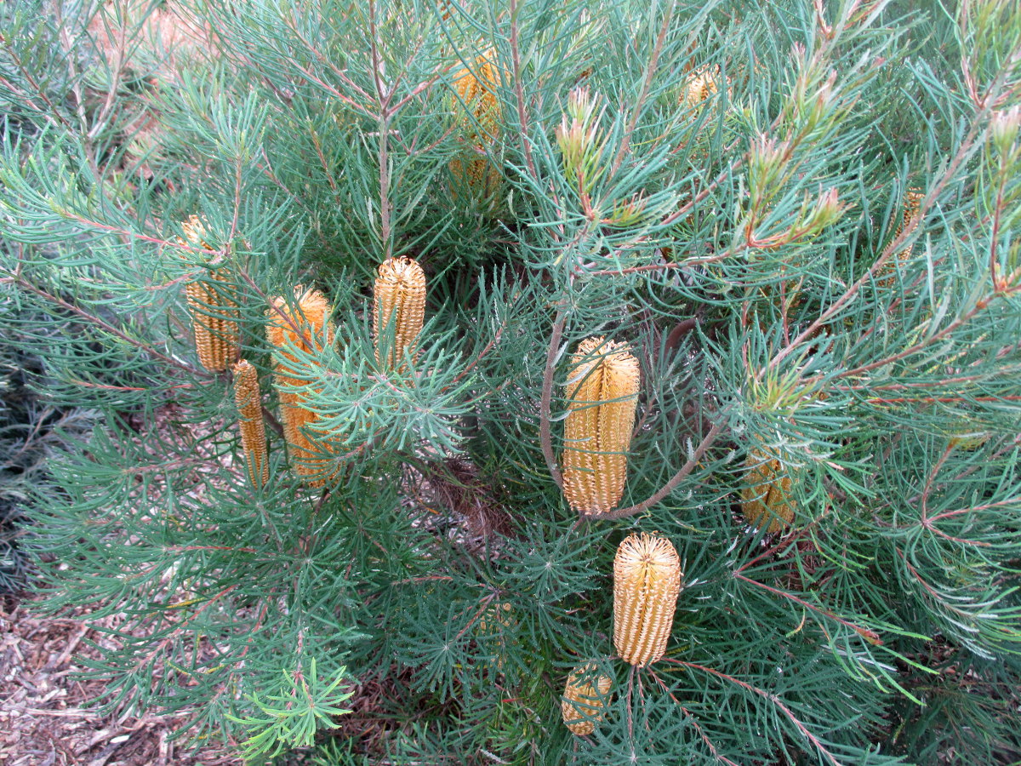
Q1. What's the distance between the branch @ x=550, y=395 and the brown branch @ x=107, y=328 in metres?
A1. Roughly 0.419 metres.

Q2. How far is the brown branch @ x=107, y=328 from me, looking through this camera in metres?
A2. Approximately 0.899 metres.

Q3. Distance between the spot at pixel x=529, y=383 and the spot at pixel x=330, y=8 please
Use metres.
A3. Straight line: 0.353 metres.

Q4. Determine the distance from the spot at pixel x=624, y=614 to the spot at pixel x=280, y=581. Use metres.
A4. My estimate is 0.324 metres.

Q5. depth of the branch @ x=550, y=395
Use metres.
A5. 0.747 metres from the camera.

Q6. What depth does the camera see the spot at pixel x=529, y=383 at in metres?
A6. Somewhere near 0.910 metres.

